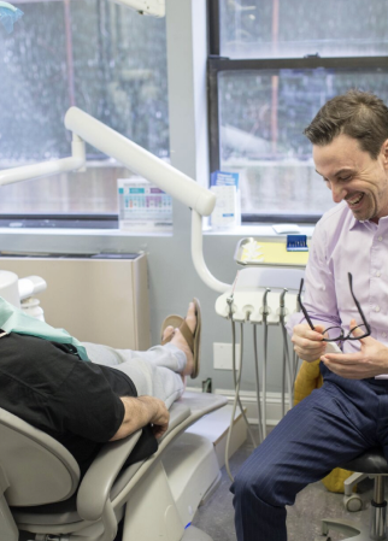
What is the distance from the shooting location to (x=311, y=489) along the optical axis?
2.35 meters

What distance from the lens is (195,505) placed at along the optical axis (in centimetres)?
210

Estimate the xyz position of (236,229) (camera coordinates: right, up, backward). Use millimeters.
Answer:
(140, 133, -2611)

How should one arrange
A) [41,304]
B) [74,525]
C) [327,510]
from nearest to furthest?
[74,525] < [327,510] < [41,304]

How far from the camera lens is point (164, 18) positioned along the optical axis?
281cm

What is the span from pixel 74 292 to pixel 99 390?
1.08 metres

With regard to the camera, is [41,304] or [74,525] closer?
[74,525]

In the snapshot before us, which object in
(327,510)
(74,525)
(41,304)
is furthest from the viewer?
(41,304)

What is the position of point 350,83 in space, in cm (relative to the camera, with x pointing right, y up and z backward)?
(53, 64, -276)

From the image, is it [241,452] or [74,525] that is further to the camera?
[241,452]

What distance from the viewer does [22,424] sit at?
4.36 ft

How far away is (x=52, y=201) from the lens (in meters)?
2.99

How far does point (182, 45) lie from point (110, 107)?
1.58 ft

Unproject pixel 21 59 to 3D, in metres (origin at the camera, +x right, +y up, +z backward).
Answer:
(-0.65, 0.79, -3.02)

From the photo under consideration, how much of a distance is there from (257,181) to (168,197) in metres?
0.36

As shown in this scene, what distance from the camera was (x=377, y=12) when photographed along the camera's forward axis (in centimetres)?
268

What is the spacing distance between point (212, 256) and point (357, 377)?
45.0 inches

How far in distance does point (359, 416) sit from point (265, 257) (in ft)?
2.23

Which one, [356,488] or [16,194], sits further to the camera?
[16,194]

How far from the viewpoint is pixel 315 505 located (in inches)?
88.2

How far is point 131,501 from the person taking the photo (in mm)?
1850

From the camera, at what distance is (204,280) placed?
2.32 metres

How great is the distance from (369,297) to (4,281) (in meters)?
0.94
